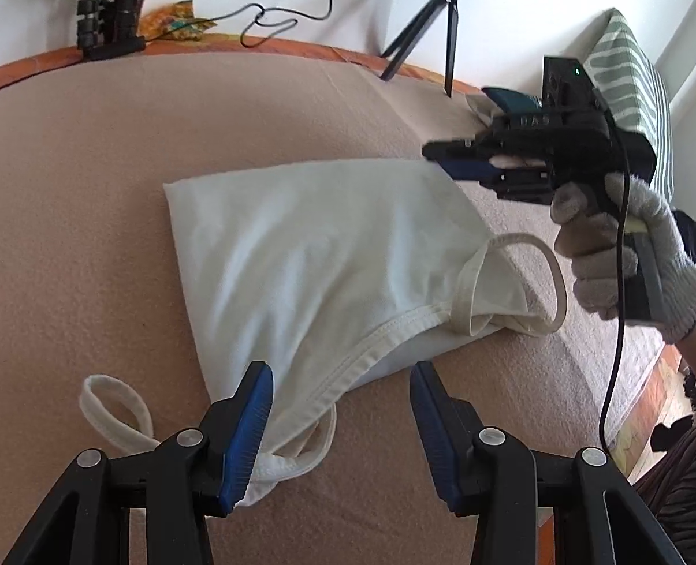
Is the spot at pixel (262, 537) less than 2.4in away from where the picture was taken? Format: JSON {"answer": false}
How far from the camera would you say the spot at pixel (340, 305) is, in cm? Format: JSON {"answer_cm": 16.5}
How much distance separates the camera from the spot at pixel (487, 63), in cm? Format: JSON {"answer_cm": 60.3}
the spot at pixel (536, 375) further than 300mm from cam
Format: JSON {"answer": false}
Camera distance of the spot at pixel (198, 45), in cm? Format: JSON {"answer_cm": 34.1}
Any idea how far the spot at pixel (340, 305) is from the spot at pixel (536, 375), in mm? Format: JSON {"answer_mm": 146}
